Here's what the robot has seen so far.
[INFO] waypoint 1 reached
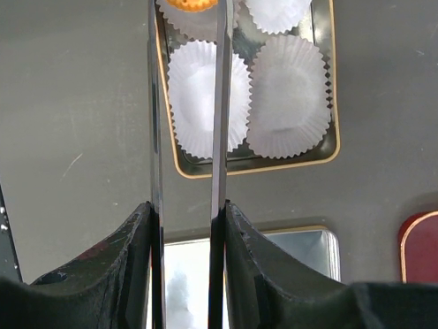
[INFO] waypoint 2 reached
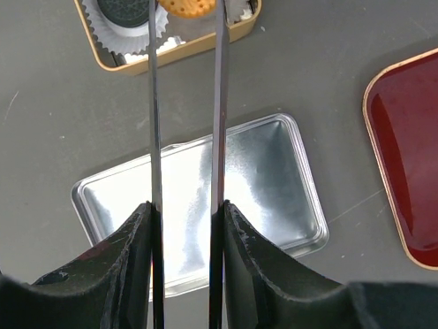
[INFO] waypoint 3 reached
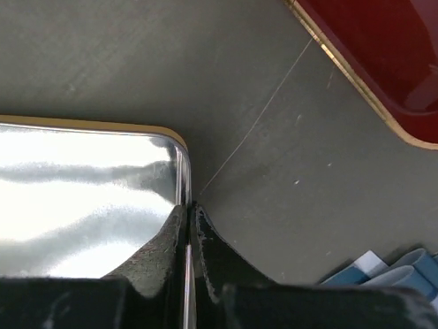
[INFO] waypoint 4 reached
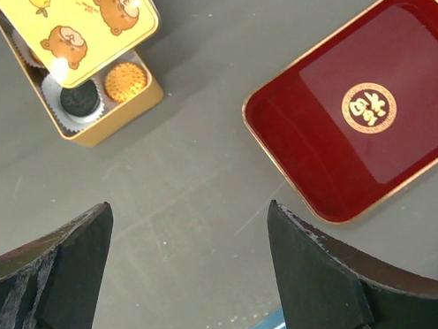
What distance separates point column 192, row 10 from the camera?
~41.4 centimeters

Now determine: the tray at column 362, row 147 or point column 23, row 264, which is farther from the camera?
The tray at column 362, row 147

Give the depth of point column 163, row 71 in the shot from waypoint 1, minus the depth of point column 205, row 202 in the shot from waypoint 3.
7.4 centimeters

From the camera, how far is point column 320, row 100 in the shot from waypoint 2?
~28.1 centimeters

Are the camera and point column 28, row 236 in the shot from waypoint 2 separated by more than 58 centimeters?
No

